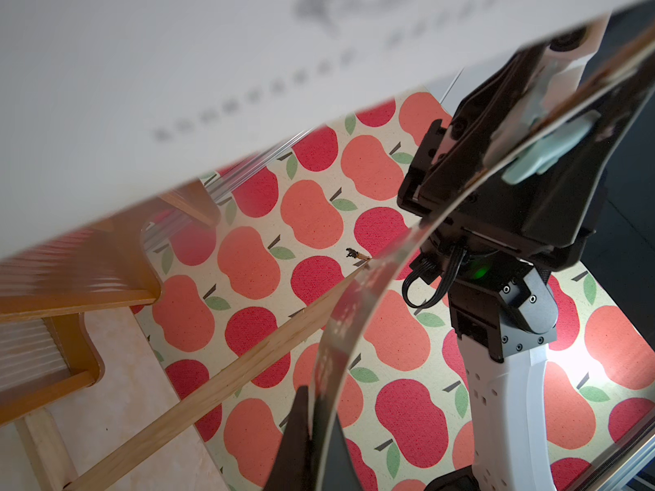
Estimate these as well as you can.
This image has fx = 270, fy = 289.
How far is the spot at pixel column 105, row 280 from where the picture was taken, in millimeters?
337 mm
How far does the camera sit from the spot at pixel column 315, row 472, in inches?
2.5 in
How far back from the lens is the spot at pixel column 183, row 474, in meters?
0.473 m
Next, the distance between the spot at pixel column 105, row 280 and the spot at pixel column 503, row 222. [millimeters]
427 mm
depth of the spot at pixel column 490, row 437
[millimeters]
282 mm
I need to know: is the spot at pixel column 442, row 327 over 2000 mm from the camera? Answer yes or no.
no
